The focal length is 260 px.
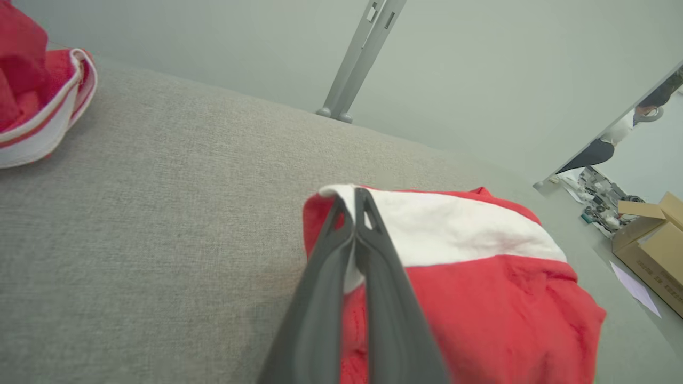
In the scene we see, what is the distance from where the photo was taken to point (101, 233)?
0.473ft

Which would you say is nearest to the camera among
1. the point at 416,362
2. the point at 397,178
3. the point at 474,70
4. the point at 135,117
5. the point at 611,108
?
the point at 416,362

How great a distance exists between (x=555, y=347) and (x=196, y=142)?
0.292 metres

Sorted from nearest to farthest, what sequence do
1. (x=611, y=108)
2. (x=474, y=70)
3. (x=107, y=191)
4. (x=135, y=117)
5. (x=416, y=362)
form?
1. (x=416, y=362)
2. (x=107, y=191)
3. (x=135, y=117)
4. (x=474, y=70)
5. (x=611, y=108)

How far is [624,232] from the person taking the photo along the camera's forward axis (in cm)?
150.6

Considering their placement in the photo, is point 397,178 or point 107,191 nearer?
point 107,191

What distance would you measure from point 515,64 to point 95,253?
91.1 cm

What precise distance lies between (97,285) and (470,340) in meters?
0.193

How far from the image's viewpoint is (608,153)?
5.367 ft

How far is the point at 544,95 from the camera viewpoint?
787 mm

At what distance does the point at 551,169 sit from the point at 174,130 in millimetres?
1283

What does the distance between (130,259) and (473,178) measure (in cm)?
45.5

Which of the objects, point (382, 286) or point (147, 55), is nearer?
point (382, 286)

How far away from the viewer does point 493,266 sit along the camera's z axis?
0.164m

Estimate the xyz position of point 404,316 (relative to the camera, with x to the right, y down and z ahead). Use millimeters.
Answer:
(14, 30, 59)

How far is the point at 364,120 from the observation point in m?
0.753

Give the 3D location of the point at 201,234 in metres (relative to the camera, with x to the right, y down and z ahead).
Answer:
(-0.091, 0.034, 0.169)

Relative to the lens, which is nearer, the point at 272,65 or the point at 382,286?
the point at 382,286

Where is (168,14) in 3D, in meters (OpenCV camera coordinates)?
(-0.314, -0.309, 0.460)

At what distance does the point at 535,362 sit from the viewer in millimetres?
135

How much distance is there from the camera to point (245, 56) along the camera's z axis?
0.547m

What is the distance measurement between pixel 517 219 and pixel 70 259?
26.7 cm

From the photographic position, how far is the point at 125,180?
0.564ft
